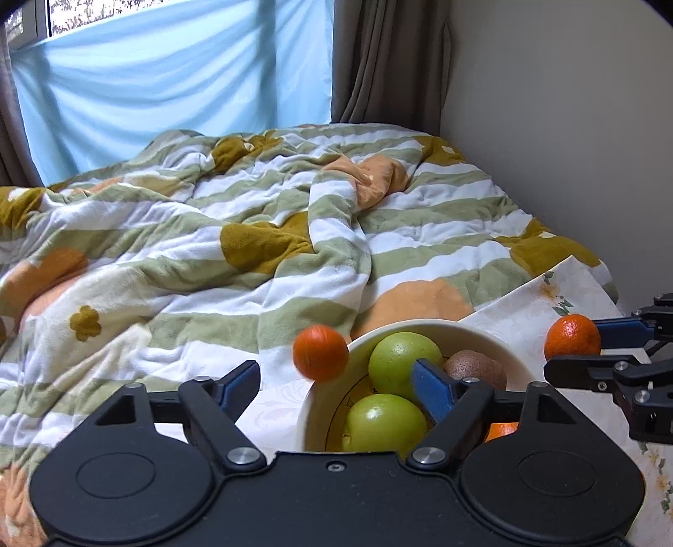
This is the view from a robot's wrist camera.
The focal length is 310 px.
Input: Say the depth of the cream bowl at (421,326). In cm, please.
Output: Around 23.0 centimetres.
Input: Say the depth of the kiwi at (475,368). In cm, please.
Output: Around 19.6 centimetres.
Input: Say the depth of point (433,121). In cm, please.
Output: Around 110.6 centimetres.
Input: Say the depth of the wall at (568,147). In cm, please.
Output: Around 62.4 centimetres.
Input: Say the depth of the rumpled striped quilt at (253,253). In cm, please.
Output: Around 52.9 centimetres.
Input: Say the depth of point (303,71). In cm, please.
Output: Around 102.4 centimetres.
